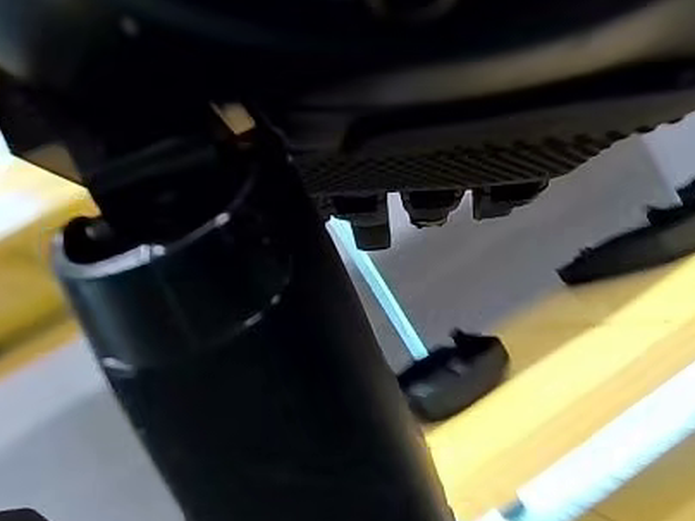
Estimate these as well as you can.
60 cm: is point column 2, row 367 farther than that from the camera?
yes
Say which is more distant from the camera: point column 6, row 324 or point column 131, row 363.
point column 6, row 324
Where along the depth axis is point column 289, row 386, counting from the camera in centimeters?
7.1 cm
